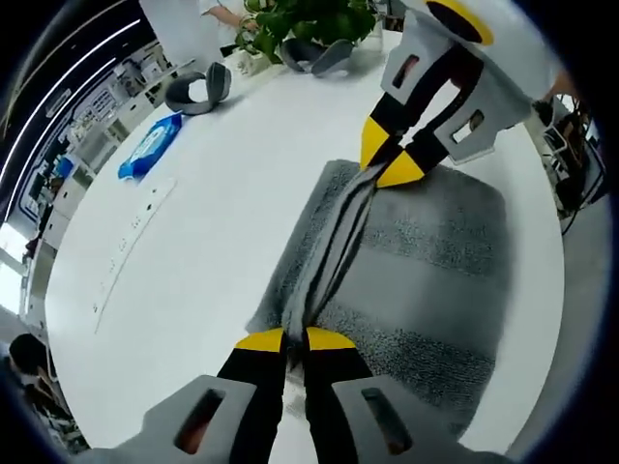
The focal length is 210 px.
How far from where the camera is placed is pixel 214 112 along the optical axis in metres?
0.339

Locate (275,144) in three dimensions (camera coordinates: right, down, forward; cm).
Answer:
(-3.5, -11.4, 23.9)

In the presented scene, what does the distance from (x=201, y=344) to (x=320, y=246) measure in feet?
0.436

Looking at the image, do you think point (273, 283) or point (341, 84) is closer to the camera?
point (273, 283)

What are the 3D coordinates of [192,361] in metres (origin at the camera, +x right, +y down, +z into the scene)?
(-0.098, 0.112, 0.138)

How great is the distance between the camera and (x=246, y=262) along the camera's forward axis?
173 mm

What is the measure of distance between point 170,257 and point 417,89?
26.4 centimetres

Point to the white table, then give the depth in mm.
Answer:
(192, 242), 195 mm

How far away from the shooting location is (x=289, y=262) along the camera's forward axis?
0.146 metres

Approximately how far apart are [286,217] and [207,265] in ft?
0.290

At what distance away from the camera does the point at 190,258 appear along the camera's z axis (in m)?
0.186

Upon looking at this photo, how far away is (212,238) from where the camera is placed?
0.629 feet

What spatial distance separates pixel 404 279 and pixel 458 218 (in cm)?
6.7

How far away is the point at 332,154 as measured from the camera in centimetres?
21.3

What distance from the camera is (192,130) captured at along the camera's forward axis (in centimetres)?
32.1

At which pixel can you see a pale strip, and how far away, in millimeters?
(131,242), 221 millimeters

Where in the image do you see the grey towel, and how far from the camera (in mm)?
(426, 261), 116 mm

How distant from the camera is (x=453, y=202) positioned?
0.127 metres

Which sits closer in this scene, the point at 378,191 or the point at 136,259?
the point at 378,191

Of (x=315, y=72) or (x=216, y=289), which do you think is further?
(x=315, y=72)
